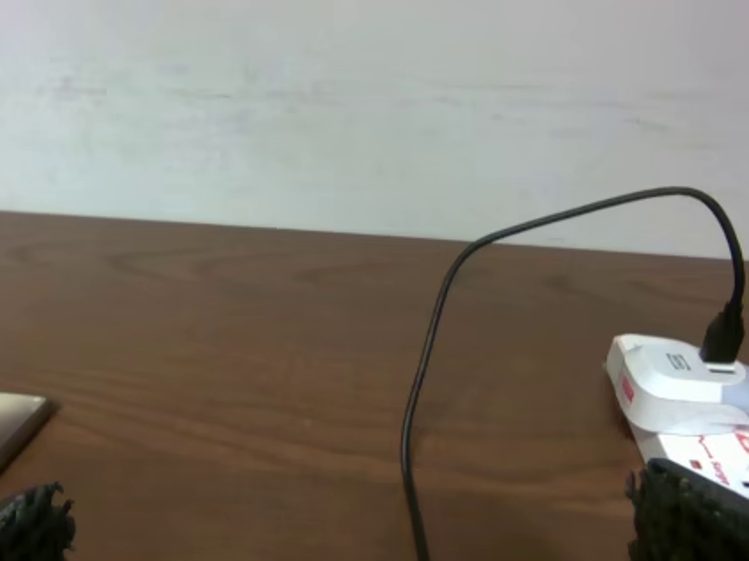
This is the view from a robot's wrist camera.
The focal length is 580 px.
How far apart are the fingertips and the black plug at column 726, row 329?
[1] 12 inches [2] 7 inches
1
